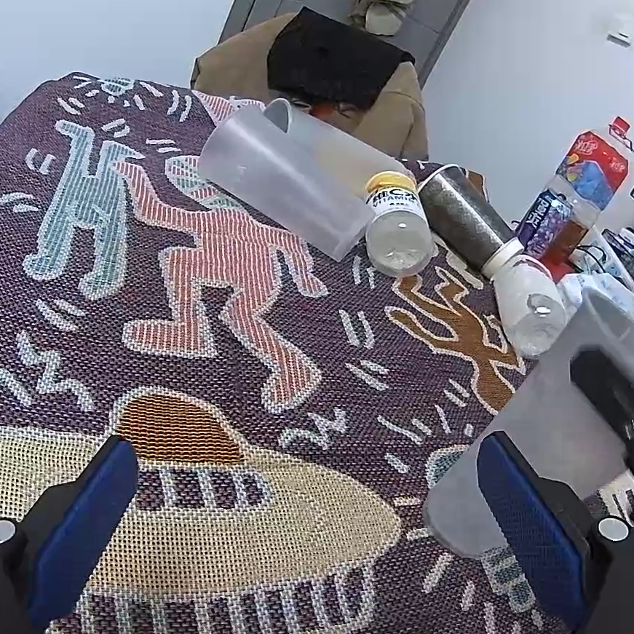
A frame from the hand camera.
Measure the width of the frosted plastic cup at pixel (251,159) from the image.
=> around 6.9 centimeters
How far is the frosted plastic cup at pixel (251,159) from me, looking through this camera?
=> around 37.7 centimeters
